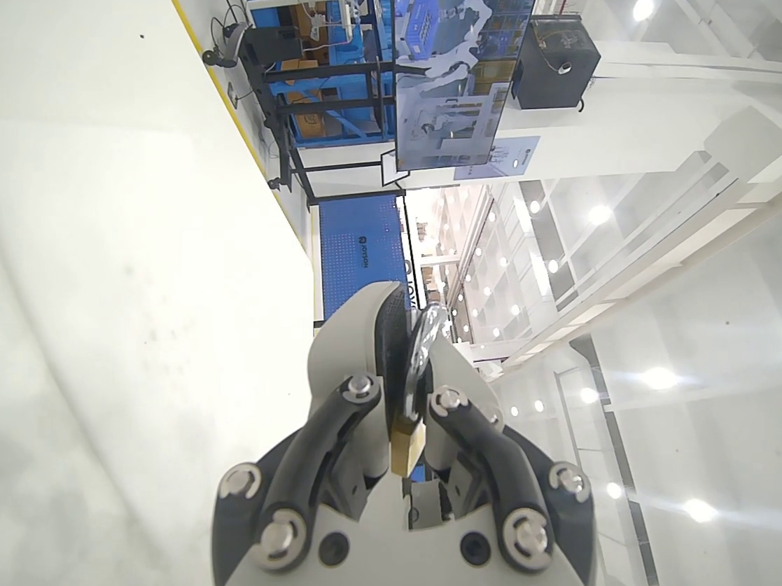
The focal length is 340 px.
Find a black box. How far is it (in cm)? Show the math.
Position in the image: (557, 40)
Edge pixels: (545, 108), (571, 14)
Apparent size = √((571 − 545)² + (108 − 14)²) = 98 px
Real size ≈ 81.6 cm
Depth = focal length × real size ÷ apparent size = 340 × 81.6 ÷ 98 = 283.1 cm
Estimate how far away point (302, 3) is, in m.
2.321
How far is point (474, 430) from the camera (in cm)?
8.2
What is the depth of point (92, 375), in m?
0.193
